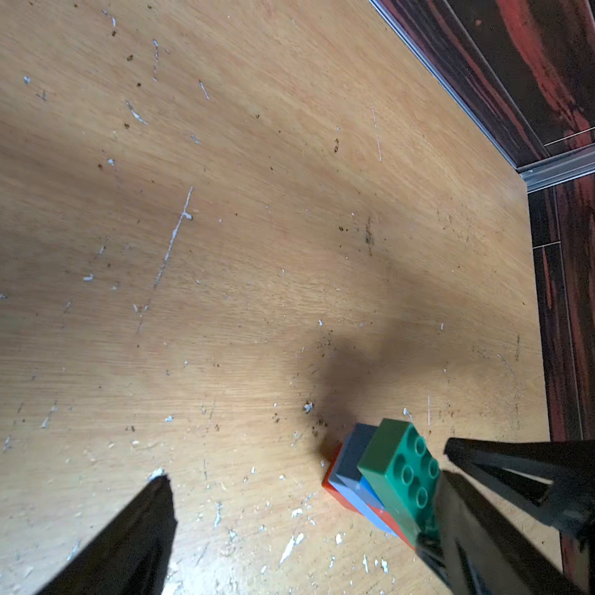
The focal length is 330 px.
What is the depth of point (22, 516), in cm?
13.4
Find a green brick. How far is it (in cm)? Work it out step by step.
Position in the image: (399, 467)
Endpoints: (378, 498), (435, 460)
Apparent size = sqrt((435 - 378)^2 + (498 - 460)^2) = 69 px
True size: about 3.5 cm
Distance from the camera = focal length * true size / apparent size = 330 * 3.5 / 69 = 16.7 cm
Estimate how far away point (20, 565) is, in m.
0.13
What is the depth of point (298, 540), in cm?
21.7
